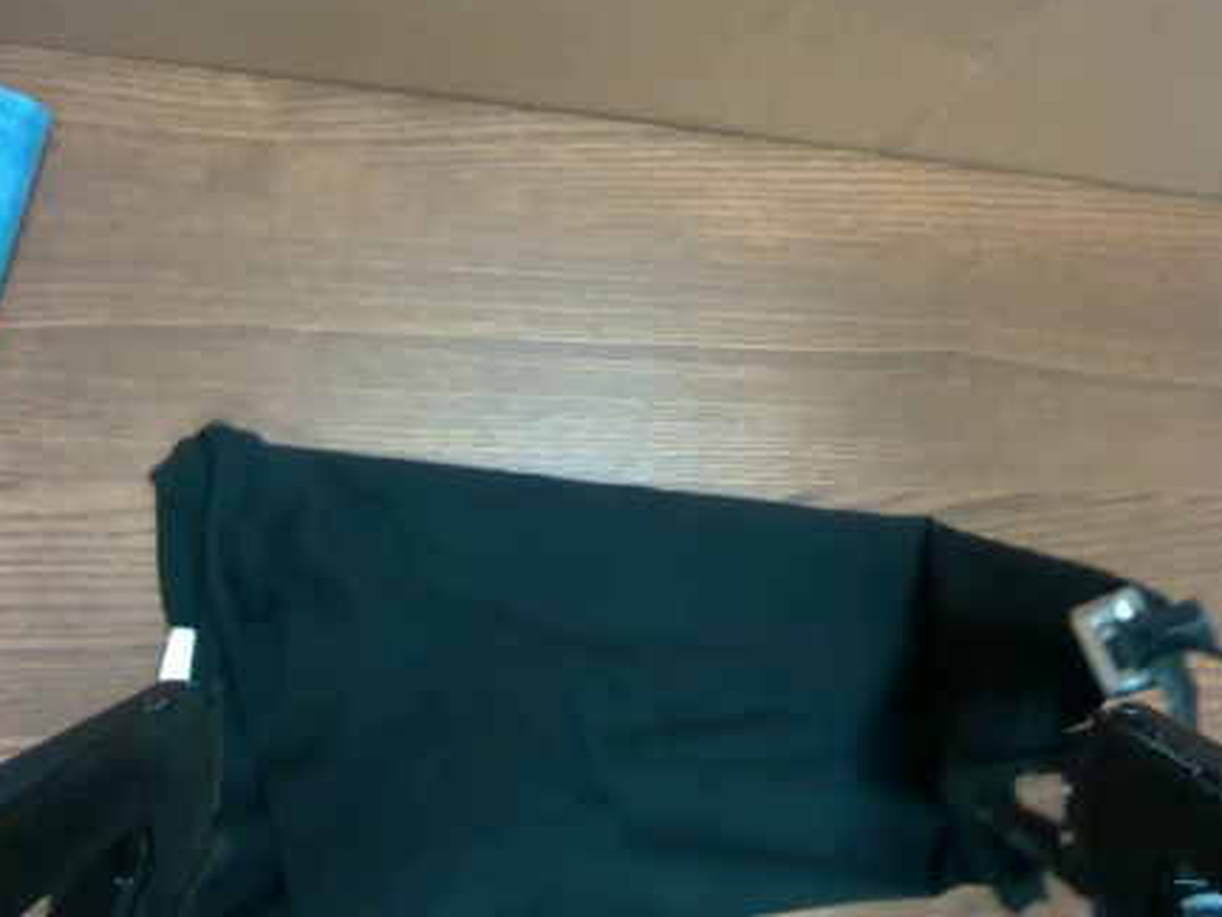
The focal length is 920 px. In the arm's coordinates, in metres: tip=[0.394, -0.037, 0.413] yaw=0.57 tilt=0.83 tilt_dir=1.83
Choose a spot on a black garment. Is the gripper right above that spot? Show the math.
Black garment: pixel (606, 700)
Spot straight below the gripper: (398, 721)
Gap right in the picture ≈ 0.108 m
Gap up in the picture ≈ 0.011 m
Picture right, in the arm's axes = (cos(yaw), sin(yaw)) = (cos(0.57), sin(0.57)) = (0.842, 0.540)
Picture up, in the arm's axes = (-sin(yaw), cos(yaw)) = (-0.540, 0.842)
Move = gap right · picture right + gap up · picture up = 0.108 · (0.842, 0.540) + 0.011 · (-0.540, 0.842) = (0.085, 0.068) m
Target = tip + move = (0.394, -0.037) + (0.085, 0.068) = (0.479, 0.031) m
Length of the move = √(0.085² + 0.068²) = 0.109 m
Lined up (within 0.02 m)? 0.109 ≥ 0.02, so no
